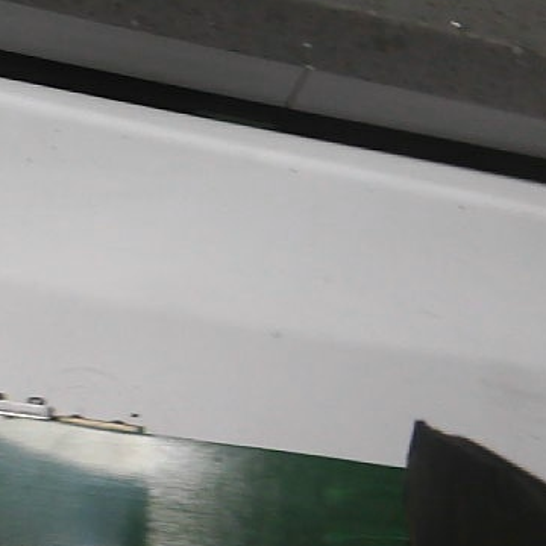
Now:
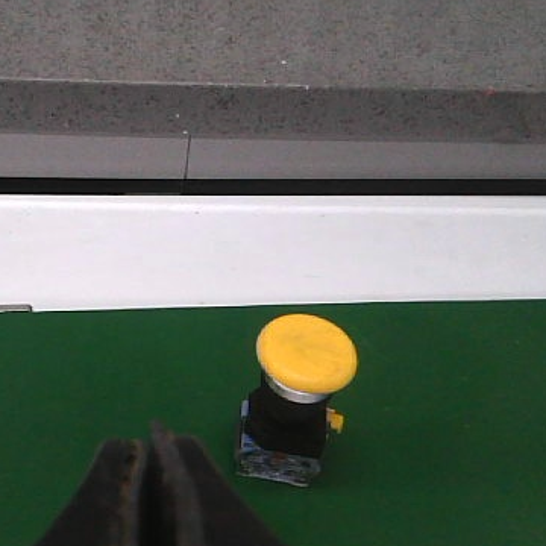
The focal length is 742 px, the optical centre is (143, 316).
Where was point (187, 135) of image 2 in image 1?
[310, 69]
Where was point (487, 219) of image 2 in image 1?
out of view
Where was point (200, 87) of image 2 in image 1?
[357, 17]
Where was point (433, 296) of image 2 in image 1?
out of view
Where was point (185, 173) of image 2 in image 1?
[287, 103]
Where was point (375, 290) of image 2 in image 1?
[500, 349]
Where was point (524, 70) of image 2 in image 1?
out of view
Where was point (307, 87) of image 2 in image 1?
[516, 48]
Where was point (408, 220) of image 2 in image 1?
out of view
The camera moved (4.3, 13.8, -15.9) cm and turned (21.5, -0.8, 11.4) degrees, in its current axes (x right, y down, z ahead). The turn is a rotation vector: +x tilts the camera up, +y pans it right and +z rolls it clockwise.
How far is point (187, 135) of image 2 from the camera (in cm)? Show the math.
Match in image 1: (310, 69)
Lens distortion: small
Without the rotation = (310, 69) rotated by (-21.5, 0.8, -11.4) degrees = (289, 327)
Shift in y = 327 − 135 = 192 px
Pixels from centre = 327 − 316 = 11 px
Depth = (focal length × move down − pixels from centre × move ahead) ÷ shift = (742 × 13.8 − 11 × (-15.9)) ÷ 192 = (10239.6 − (-174.9)) ÷ 192 = 10414.5 ÷ 192 = 54.2 cm
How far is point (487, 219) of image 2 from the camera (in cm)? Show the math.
Match in image 1: out of view, so can't triangulate
Depth ≈ 57.5 cm
